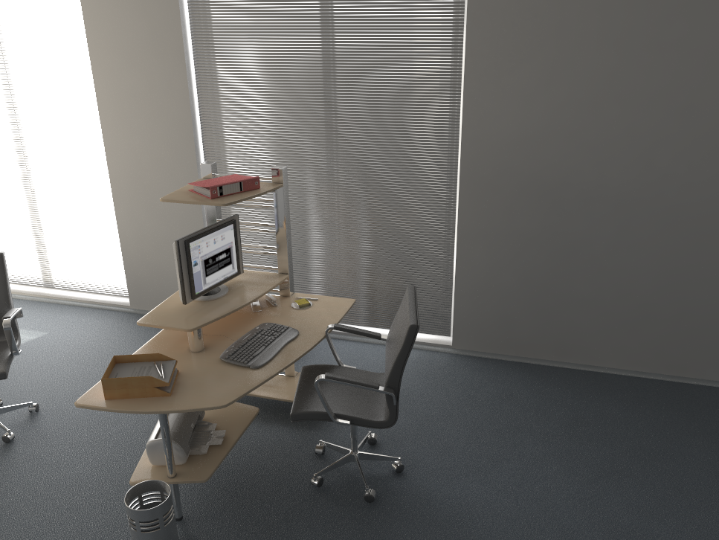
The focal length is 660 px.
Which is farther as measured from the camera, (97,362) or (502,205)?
(97,362)

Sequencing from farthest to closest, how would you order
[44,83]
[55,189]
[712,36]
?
1. [55,189]
2. [44,83]
3. [712,36]

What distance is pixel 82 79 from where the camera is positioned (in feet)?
17.2

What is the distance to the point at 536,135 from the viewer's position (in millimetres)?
4252

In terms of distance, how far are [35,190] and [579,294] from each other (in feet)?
15.1

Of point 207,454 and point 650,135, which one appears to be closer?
point 207,454

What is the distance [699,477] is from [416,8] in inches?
129

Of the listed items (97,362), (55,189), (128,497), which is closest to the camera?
(128,497)

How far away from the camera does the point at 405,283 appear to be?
196 inches

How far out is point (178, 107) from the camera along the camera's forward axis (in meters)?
4.90

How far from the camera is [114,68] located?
4931 millimetres

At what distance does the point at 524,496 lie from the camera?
3.53 metres

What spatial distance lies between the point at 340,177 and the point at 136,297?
7.11 ft

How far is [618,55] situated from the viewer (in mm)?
3948

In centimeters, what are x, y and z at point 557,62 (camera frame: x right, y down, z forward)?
(122, -128, 406)

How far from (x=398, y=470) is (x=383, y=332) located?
5.31 ft

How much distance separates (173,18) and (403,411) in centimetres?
314

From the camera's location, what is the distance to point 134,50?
483cm

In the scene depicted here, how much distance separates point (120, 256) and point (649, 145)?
13.7ft

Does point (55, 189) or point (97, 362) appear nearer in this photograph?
point (97, 362)

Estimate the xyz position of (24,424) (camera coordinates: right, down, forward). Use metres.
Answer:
(-2.14, 0.98, 4.23)

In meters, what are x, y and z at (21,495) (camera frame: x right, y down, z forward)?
(-1.84, 1.23, 3.61)

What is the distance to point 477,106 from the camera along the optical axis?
4.29 metres
